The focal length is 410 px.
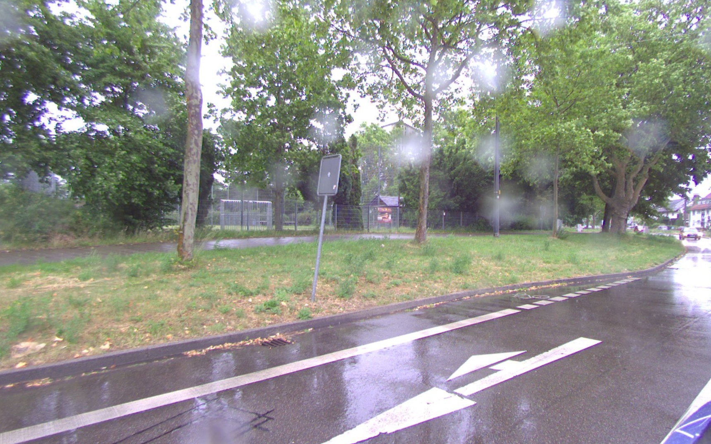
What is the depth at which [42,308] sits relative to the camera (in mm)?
5410

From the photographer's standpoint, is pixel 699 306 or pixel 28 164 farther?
pixel 28 164

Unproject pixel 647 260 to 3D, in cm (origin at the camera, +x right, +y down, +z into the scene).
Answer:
(1123, 141, 1570)

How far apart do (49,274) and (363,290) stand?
5478mm

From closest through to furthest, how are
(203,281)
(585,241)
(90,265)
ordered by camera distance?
1. (203,281)
2. (90,265)
3. (585,241)

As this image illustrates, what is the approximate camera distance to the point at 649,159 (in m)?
32.0

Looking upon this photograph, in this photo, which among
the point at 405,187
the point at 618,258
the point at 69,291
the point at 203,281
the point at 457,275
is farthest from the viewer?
the point at 405,187

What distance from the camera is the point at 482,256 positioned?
13217 millimetres

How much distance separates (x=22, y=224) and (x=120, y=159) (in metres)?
3.27

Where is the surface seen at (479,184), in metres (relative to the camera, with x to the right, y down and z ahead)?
(9.16, -2.63, 30.12)

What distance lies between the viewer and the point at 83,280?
6.84 m

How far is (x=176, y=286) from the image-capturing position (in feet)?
22.4

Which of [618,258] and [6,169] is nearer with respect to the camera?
[6,169]

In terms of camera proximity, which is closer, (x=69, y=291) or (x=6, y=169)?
(x=69, y=291)

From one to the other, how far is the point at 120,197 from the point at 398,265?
975 cm

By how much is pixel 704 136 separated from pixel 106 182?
123ft

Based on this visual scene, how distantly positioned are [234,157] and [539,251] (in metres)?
14.1

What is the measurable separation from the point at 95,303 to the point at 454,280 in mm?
7129

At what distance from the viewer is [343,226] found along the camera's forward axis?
23.2 m

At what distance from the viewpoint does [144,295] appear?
6.34m

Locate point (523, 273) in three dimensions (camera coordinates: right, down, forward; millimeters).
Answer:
(4625, 1360, 11249)

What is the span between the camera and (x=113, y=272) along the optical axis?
744 centimetres

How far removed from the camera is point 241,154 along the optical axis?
19.5 metres
